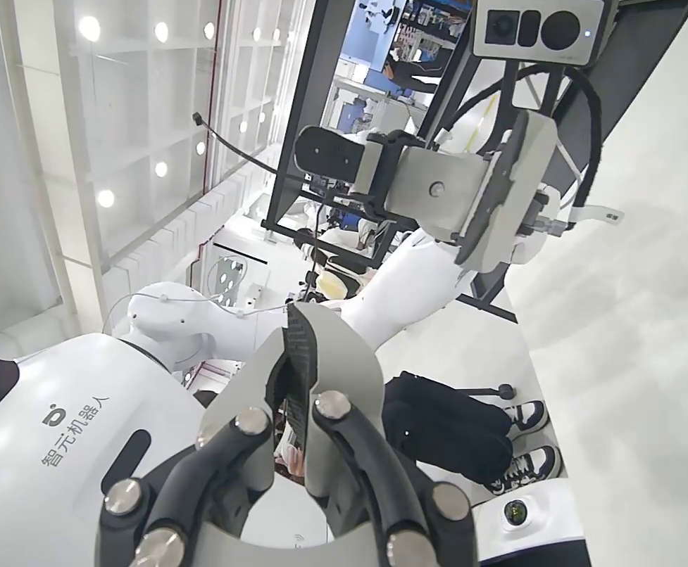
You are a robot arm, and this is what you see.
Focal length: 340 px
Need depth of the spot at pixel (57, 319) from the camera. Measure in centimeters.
303.5 cm.
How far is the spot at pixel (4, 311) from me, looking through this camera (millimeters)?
2603 mm.
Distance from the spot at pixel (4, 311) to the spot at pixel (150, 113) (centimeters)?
248.2 cm.
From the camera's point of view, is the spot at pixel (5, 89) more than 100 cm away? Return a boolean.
True
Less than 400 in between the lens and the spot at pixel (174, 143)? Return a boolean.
True
